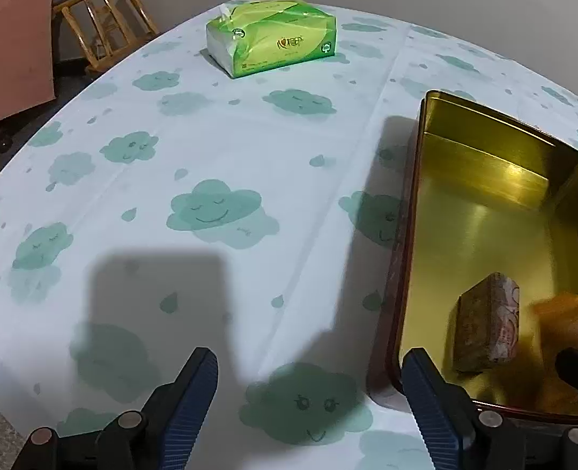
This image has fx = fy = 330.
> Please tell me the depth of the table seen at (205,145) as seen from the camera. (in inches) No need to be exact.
10 inches.
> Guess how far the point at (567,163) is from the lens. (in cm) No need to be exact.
22 centimetres.
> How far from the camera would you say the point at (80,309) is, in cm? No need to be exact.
18 centimetres.
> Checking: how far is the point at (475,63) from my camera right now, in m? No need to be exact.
0.39 metres.
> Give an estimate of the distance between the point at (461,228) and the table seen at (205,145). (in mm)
212 millimetres.
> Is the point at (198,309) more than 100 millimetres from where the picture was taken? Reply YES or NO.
YES.
